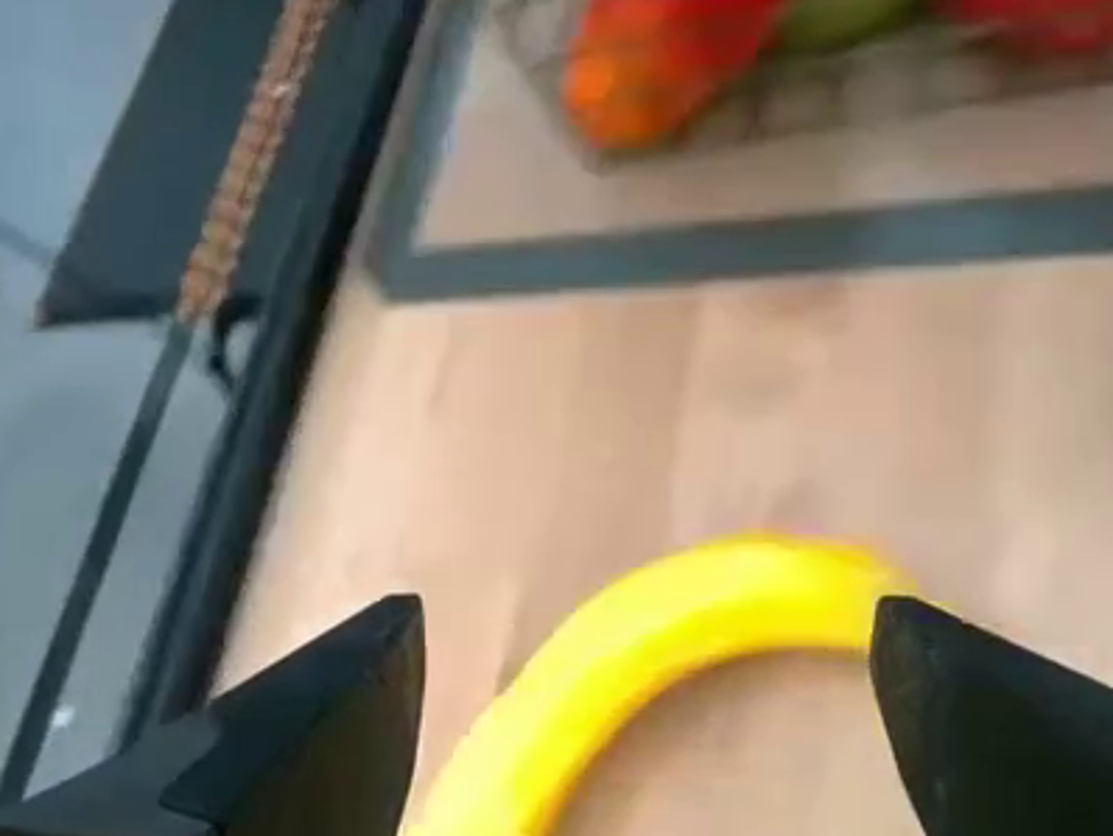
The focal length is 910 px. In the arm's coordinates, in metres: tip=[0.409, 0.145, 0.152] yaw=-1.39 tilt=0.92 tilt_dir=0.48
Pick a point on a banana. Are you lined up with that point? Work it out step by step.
Banana: pixel (616, 708)
Going straight down, the gripper lands at: (818, 833)
Gap right in the image: about -0.045 m
Gap up in the image: about 0.030 m
Image right, in the arm's axes = (cos(yaw), sin(yaw)) = (cos(-1.39), sin(-1.39)) = (0.180, -0.984)
Image up, in the arm's axes = (-sin(yaw), cos(yaw)) = (0.984, 0.180)
Move = gap right * image right + gap up * image up = -0.045 * (0.180, -0.984) + 0.030 * (0.984, 0.180) = (0.021, 0.050) m
Target = tip + move = (0.409, 0.145) + (0.021, 0.050) = (0.430, 0.195) m
Length of the move = sqrt(0.021^2 + 0.050^2) = 0.054 m
Lined up (within 0.02 m)? 0.054 >= 0.02, so no
